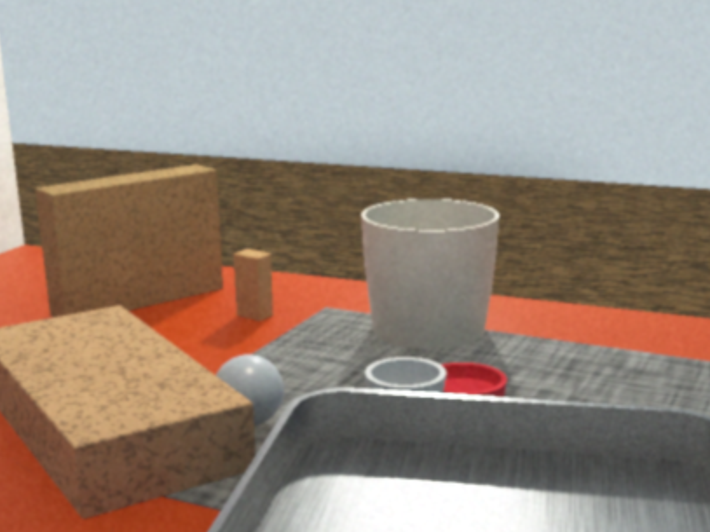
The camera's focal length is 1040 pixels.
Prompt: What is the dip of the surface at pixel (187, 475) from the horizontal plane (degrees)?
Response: About 90°

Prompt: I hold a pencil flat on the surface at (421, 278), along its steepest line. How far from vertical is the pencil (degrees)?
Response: About 4°

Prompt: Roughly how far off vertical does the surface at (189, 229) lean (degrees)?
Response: About 0°

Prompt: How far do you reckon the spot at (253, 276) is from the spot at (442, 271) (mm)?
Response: About 160 millimetres

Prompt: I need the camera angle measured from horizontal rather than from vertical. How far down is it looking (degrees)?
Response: About 16°

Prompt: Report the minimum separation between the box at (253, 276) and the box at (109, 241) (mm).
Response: About 64 millimetres

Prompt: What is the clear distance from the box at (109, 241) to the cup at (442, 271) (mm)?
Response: About 152 millimetres

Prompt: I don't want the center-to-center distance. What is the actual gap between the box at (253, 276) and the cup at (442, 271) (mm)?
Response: About 78 millimetres

